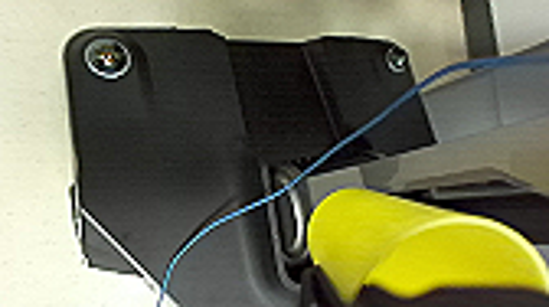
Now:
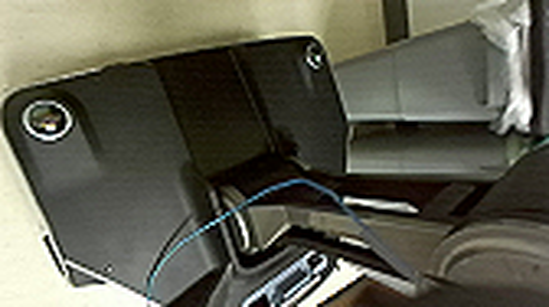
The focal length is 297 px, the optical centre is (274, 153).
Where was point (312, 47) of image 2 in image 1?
[393, 49]
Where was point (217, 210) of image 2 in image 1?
[266, 191]
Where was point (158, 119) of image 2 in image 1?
[218, 84]
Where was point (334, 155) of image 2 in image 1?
hidden
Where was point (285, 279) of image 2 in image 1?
out of view
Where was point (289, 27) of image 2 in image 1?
hidden
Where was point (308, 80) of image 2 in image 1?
[388, 85]
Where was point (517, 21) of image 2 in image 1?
out of view
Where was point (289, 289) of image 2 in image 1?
out of view
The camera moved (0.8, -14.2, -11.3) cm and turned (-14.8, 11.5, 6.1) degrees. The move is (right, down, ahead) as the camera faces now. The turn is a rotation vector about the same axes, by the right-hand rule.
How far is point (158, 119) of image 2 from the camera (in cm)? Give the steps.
In image 1: (218, 84)
Lens distortion: small
With the camera's turn undone = (218, 84) rotated by (14.8, -11.5, -6.1) degrees = (130, -1)
Disparity in y = -1 - 119 = -120 px
Pixels from centre = -1 - 153 = -154 px
Depth = (focal length * move down - pixels from centre * move ahead) / disparity = (297 * (-14.2) - (-154) * (-11.3)) / (-120) = (-4217.4 - 1740.2) / (-120) = -5957.6 / (-120) = 49.6 cm
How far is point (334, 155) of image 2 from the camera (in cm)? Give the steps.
In image 1: hidden, so can't triangulate
Depth by eye ≈ 72.7 cm
